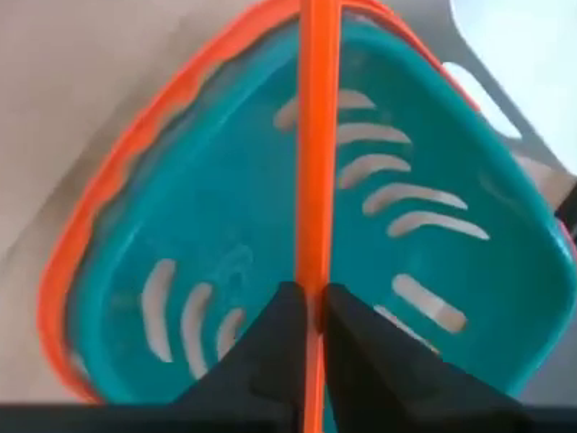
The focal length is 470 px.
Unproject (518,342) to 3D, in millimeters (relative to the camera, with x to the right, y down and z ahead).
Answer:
(120, 66, 249)

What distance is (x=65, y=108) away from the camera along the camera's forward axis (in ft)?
0.705

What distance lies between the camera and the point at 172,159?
0.148m

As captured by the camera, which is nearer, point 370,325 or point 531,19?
point 370,325

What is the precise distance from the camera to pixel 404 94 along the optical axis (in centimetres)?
17.9

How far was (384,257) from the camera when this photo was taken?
1.007 feet

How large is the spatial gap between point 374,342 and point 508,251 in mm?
198

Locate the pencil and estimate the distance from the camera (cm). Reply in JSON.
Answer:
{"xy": [316, 143], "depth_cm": 9.7}

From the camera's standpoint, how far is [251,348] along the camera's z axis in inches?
2.69

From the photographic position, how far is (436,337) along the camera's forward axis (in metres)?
0.284

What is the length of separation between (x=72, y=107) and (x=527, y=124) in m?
0.211

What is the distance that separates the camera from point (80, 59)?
0.694 feet

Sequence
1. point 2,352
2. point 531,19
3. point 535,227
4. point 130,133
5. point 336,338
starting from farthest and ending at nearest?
1. point 531,19
2. point 2,352
3. point 535,227
4. point 130,133
5. point 336,338

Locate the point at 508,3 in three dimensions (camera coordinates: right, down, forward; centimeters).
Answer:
(12.8, -12.4, 28.3)

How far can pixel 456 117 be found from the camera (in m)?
0.175

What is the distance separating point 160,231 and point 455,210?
160mm

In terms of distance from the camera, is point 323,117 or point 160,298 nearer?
point 323,117

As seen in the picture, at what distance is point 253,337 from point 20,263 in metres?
0.203
